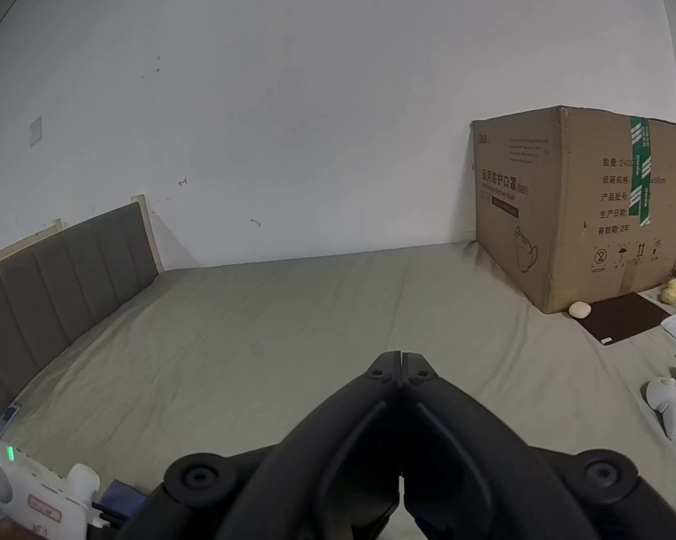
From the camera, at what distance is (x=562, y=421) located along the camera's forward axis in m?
0.327

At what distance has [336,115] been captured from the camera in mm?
1003

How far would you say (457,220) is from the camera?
111.3 cm

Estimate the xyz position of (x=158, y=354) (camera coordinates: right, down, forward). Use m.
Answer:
(-0.485, 0.232, 0.687)

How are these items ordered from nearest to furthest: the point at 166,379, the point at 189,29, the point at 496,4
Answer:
1. the point at 166,379
2. the point at 496,4
3. the point at 189,29

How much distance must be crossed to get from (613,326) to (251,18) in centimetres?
158.6

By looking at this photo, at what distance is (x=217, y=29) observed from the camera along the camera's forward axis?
89.1 cm

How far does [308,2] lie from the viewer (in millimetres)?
818

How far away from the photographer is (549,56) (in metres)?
0.748

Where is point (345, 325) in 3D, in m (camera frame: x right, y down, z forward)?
(0.015, 0.138, 0.719)

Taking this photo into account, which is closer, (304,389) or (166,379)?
(304,389)

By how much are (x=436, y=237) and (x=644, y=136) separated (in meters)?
0.863

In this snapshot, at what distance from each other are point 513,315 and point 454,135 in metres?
0.736

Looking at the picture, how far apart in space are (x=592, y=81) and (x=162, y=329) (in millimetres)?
1906

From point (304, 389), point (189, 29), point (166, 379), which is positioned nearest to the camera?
point (304, 389)

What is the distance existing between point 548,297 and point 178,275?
1384 millimetres

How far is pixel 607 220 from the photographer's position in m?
0.464

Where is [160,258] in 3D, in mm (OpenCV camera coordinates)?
(-909, -32, 1343)

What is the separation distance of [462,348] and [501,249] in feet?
1.529

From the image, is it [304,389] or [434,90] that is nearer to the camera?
[304,389]

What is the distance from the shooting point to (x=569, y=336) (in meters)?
0.487

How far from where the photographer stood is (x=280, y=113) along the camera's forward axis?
1020 mm

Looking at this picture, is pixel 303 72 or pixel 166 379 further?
pixel 303 72
